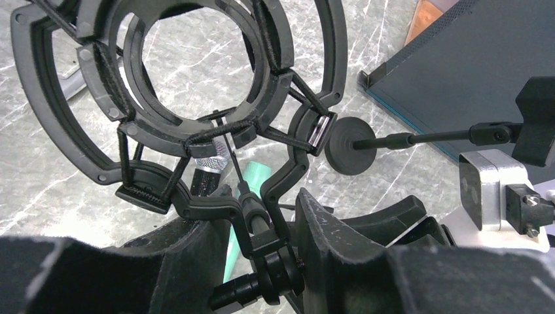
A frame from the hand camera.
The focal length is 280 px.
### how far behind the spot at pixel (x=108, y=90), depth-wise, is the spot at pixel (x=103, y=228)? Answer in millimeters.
298mm.

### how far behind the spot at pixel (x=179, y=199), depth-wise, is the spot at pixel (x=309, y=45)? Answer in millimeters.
399mm.

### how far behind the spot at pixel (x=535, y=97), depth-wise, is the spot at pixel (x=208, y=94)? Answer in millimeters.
205mm.

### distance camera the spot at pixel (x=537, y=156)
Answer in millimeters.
247mm.

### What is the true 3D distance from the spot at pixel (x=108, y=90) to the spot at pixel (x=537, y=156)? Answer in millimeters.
326mm.

